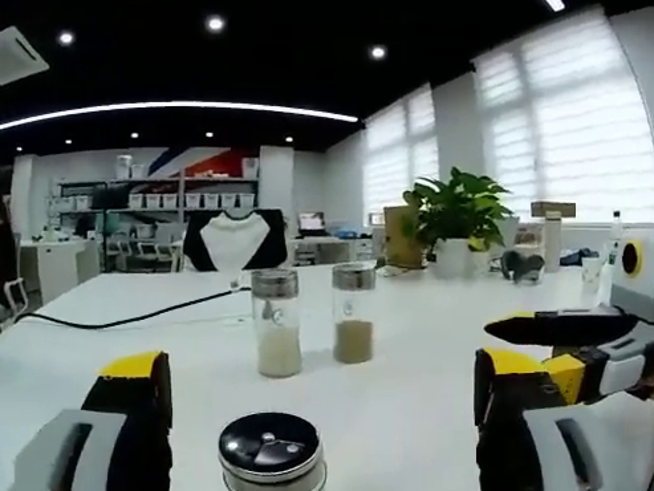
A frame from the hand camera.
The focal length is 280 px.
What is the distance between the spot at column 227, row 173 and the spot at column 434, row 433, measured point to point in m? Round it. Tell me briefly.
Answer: Around 5.4 meters.
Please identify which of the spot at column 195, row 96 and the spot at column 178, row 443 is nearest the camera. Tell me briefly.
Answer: The spot at column 178, row 443 is the nearer one.
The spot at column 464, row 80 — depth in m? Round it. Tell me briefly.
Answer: Roughly 2.3 meters.
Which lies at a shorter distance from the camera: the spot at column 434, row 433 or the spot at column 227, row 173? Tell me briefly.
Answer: That would be the spot at column 434, row 433.
